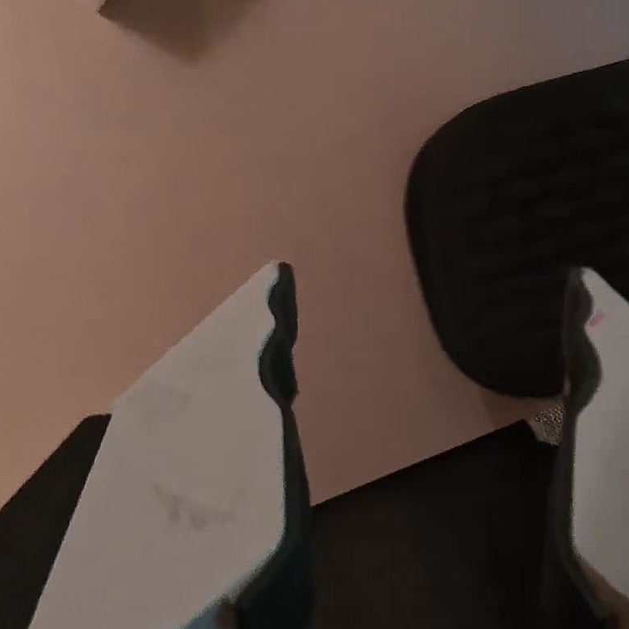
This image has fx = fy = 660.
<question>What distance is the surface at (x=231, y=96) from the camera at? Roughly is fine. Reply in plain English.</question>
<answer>The range from the camera to the surface at (x=231, y=96) is 0.26m.</answer>
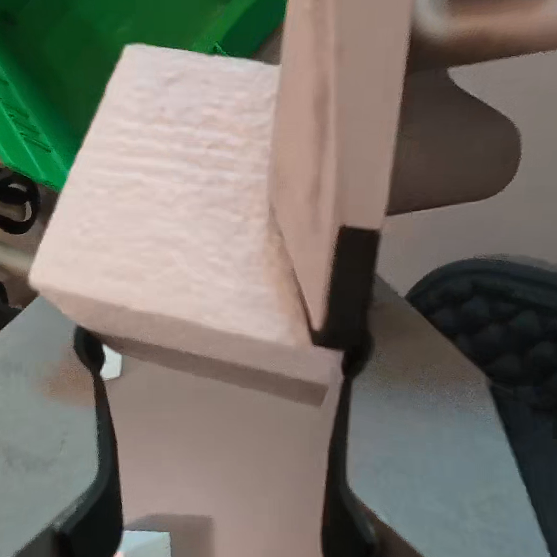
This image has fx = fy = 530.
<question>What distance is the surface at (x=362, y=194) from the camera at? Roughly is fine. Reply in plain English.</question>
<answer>The range from the camera to the surface at (x=362, y=194) is 0.07m.</answer>
